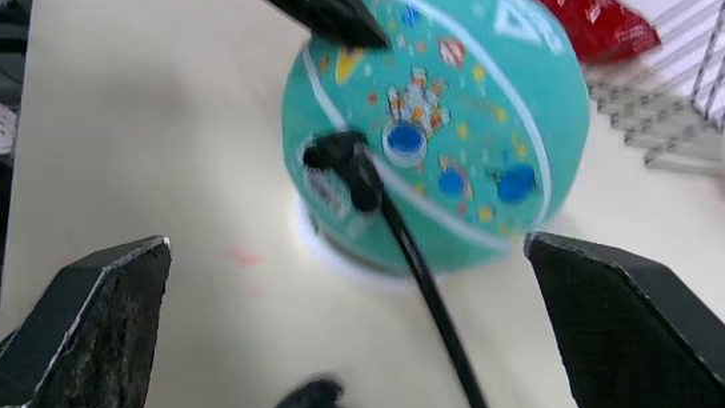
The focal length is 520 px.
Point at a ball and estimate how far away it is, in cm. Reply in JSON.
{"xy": [472, 110], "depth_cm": 23.3}
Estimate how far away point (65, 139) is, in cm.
36.1
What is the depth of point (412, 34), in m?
0.235
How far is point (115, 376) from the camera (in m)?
0.074
